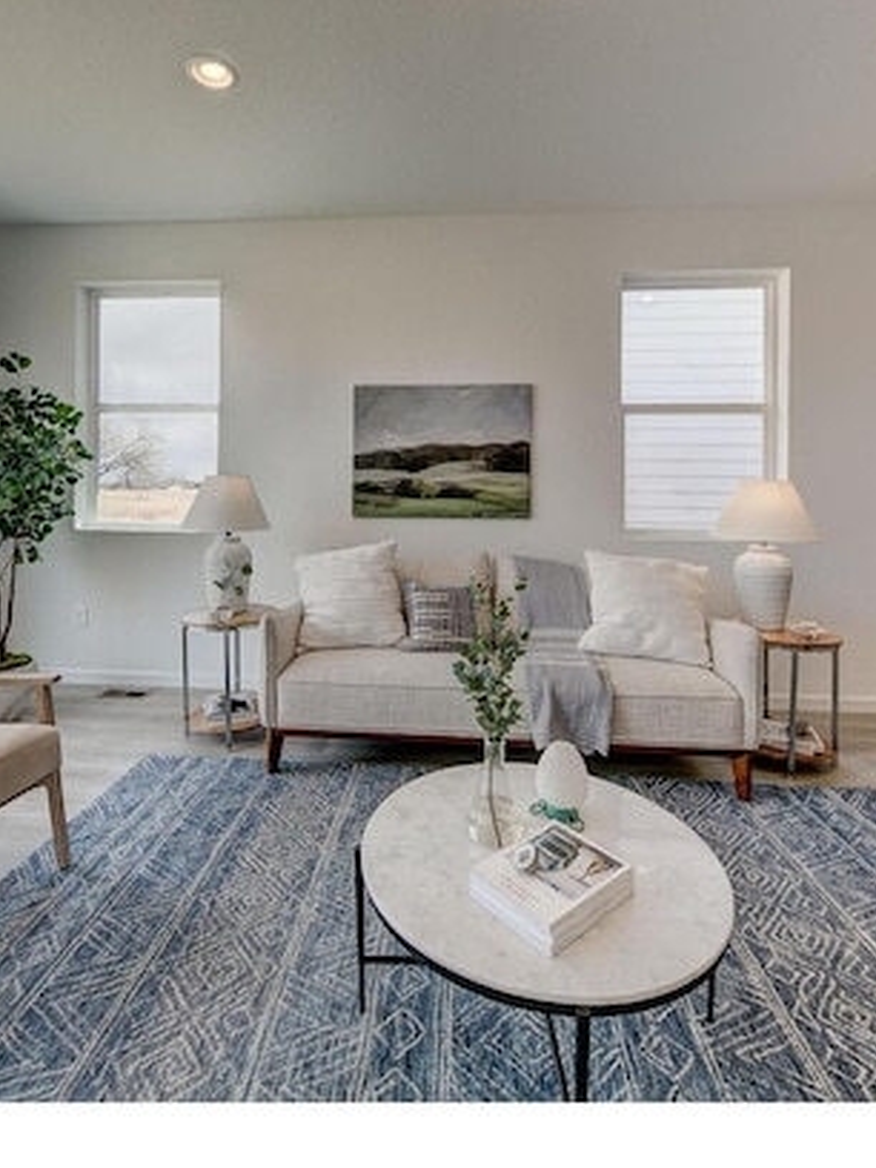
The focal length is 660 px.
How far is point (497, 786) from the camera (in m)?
1.530
